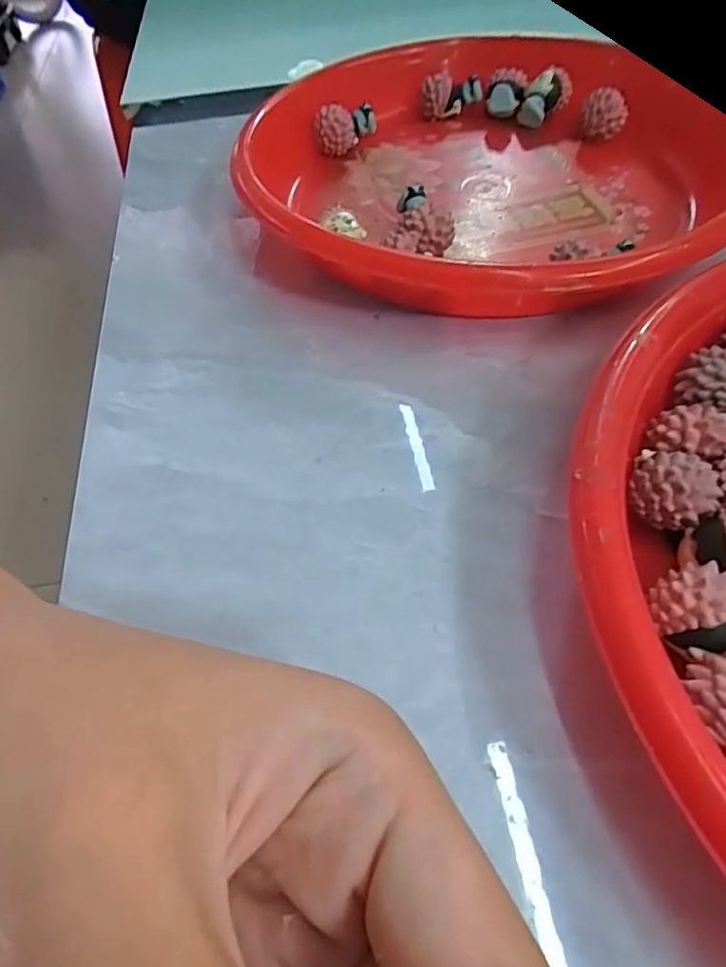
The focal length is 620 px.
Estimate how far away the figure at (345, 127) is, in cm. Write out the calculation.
Opposite edges: (314, 126), (376, 126)
True size ≈ 2.9 cm
Size in the image = 376 - 314 = 62 px
Depth = focal length · true size / size in the image = 620 · 2.9 / 62 = 29.0 cm
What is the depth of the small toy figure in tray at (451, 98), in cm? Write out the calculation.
Opposite edges: (420, 95), (483, 95)
True size ≈ 3.1 cm
Size in the image = 483 - 420 = 63 px
Depth = focal length · true size / size in the image = 620 · 3.1 / 63 = 30.5 cm
